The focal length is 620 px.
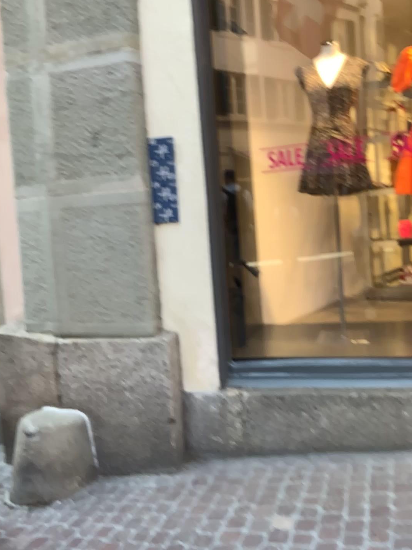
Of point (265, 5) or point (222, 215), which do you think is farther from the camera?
point (265, 5)

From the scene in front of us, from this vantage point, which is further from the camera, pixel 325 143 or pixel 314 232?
pixel 314 232

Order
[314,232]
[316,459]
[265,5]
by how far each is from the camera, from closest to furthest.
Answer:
[316,459] < [265,5] < [314,232]

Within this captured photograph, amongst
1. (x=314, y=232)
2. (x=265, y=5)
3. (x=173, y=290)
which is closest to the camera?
(x=173, y=290)

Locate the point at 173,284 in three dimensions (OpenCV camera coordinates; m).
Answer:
(-0.18, 0.05, 3.36)

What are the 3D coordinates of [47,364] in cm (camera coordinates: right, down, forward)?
(-89, 50, 351)

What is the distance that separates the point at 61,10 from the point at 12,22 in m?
0.33

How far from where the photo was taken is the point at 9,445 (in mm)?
3849

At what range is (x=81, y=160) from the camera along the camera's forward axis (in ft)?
10.8

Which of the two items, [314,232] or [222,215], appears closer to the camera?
[222,215]

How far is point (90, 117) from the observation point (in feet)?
10.6

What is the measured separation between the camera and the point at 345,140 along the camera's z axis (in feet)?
11.5

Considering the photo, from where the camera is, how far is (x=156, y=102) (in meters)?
3.21

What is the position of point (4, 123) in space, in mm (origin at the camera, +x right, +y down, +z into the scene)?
(-1243, -934, 3810)

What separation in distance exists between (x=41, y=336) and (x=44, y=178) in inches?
35.1

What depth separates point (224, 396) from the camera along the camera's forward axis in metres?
3.33

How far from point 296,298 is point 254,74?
1.68 m

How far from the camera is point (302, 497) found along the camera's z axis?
110 inches

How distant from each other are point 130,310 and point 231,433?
0.86 m

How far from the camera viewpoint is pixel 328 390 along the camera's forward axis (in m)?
3.18

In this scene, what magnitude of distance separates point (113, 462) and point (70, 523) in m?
0.54

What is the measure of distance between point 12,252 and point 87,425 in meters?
1.22

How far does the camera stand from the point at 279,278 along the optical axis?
180 inches
